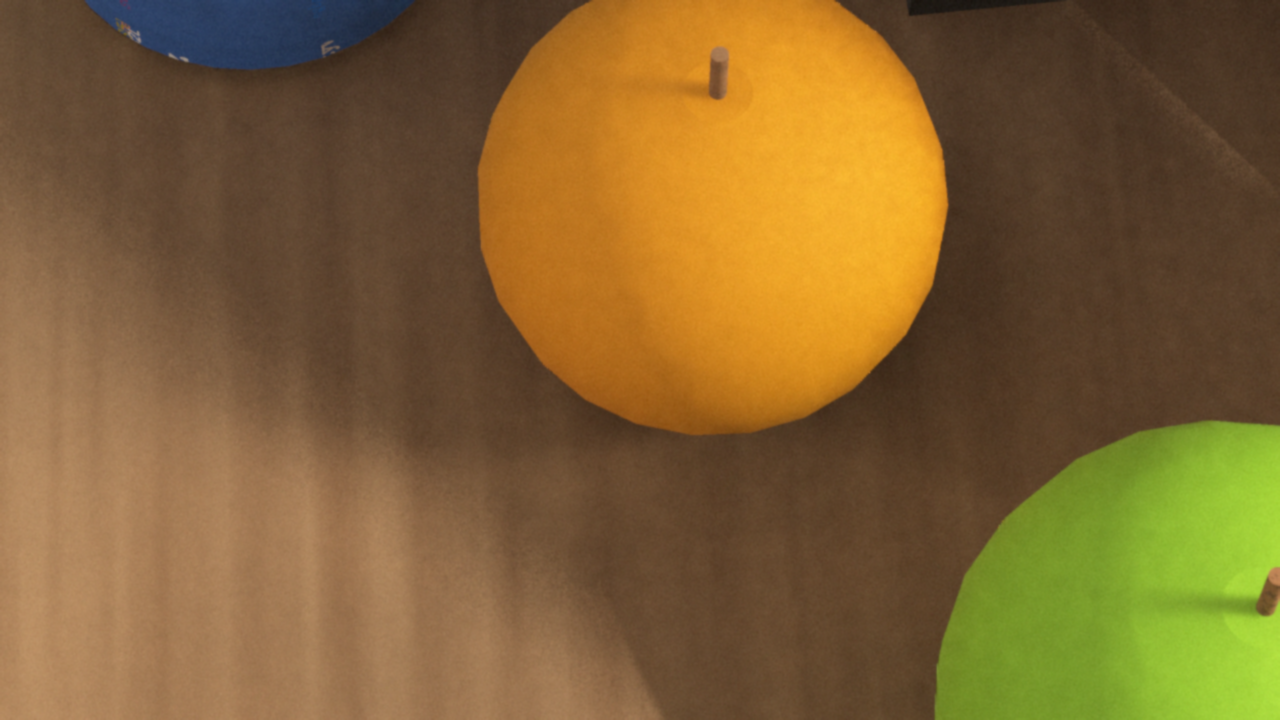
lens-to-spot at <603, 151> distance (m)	0.538
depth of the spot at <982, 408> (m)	0.586
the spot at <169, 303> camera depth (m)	0.593
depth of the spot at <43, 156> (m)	0.604
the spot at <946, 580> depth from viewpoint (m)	0.574
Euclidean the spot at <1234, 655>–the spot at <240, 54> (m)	0.194
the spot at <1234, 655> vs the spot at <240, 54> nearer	spot at <1234, 655>
